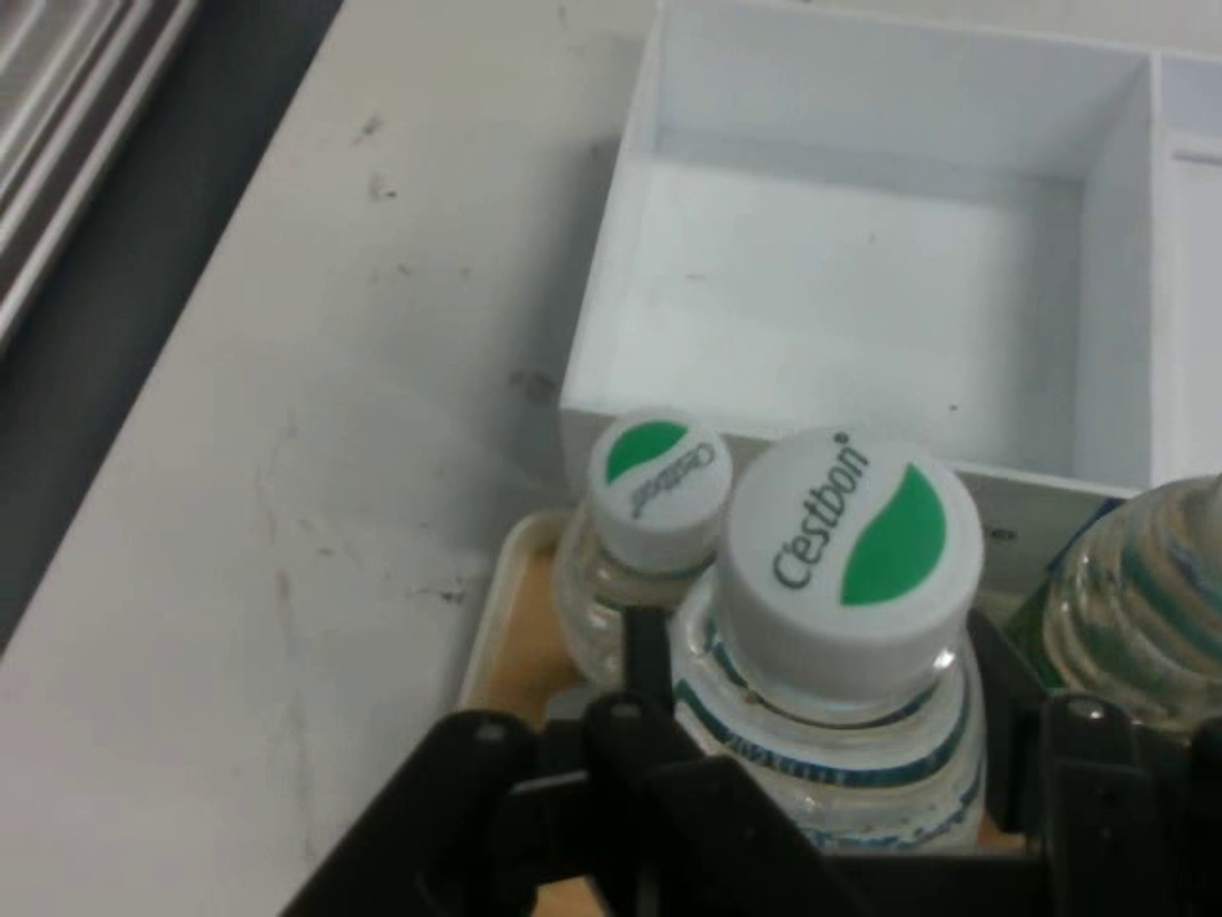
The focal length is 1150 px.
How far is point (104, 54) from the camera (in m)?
0.633
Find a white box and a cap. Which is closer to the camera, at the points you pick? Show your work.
White box: at (930, 234), depth ≈ 50.6 cm
Cap: at (659, 482), depth ≈ 24.8 cm
Comparison: 24.8 < 50.6
Closer to the camera: cap
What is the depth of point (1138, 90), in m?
0.455
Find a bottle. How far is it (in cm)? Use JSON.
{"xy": [829, 625], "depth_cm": 13.9}
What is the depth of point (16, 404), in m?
0.674
